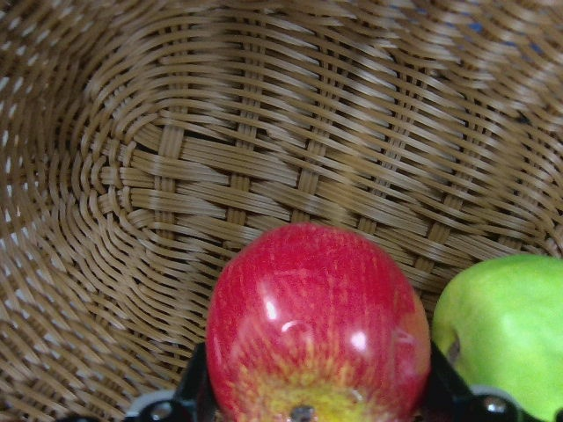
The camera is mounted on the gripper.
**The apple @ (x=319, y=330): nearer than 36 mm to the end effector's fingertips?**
no

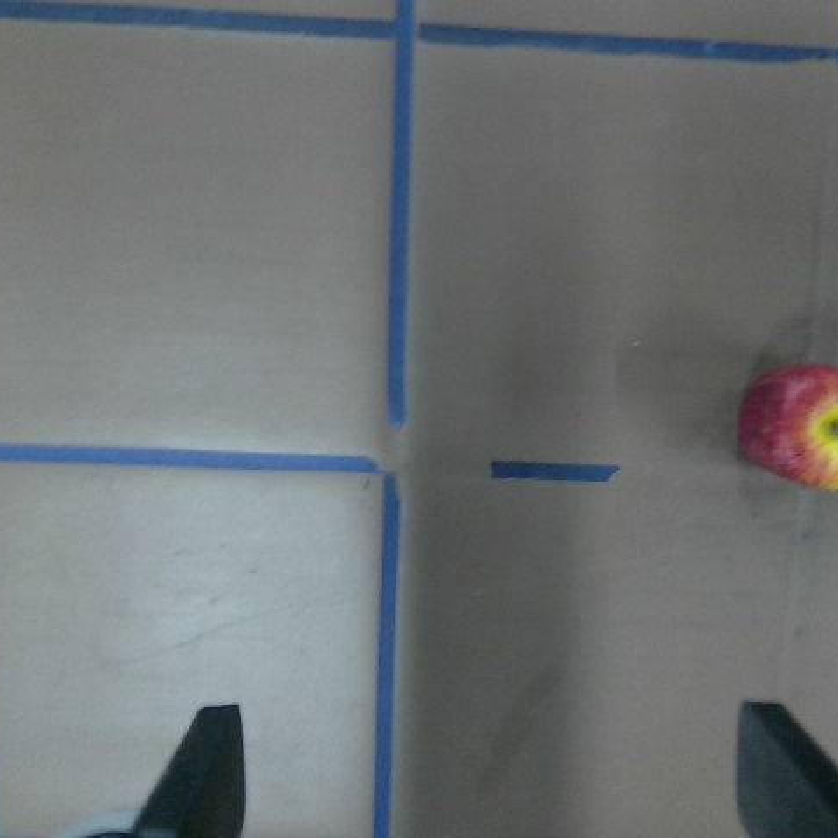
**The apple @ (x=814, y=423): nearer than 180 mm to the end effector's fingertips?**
no

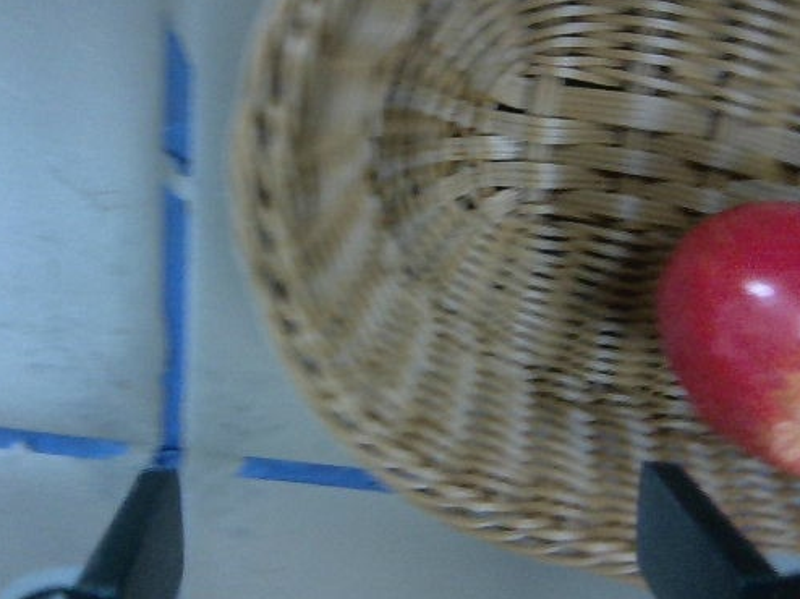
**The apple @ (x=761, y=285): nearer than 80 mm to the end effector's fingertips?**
no

